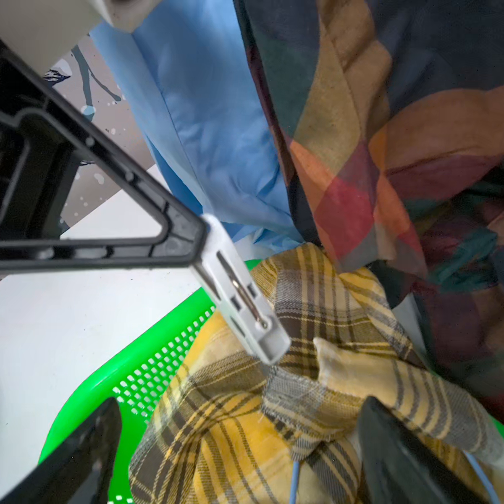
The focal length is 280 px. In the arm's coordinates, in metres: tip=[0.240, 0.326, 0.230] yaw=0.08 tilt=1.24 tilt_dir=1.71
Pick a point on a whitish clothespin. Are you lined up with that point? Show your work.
Whitish clothespin: pixel (239, 296)
Going straight down, the gripper lands at: (271, 474)
Offset right in the picture ≈ 0.002 m
Offset up in the picture ≈ 0.029 m
Picture right, in the arm's axes = (cos(yaw), sin(yaw)) = (cos(0.08), sin(0.08)) = (0.997, 0.080)
Picture up, in the arm's axes = (-sin(yaw), cos(yaw)) = (-0.080, 0.997)
Move = offset right × picture right + offset up × picture up = 0.002 × (0.997, 0.080) + 0.029 × (-0.080, 0.997) = (0.000, 0.029) m
Target = tip + move = (0.240, 0.326) + (0.000, 0.029) = (0.240, 0.355) m
Distance to move = √(0.000² + 0.029²) = 0.029 m
Lined up (within 0.02 m)? 0.029 ≥ 0.02, so no
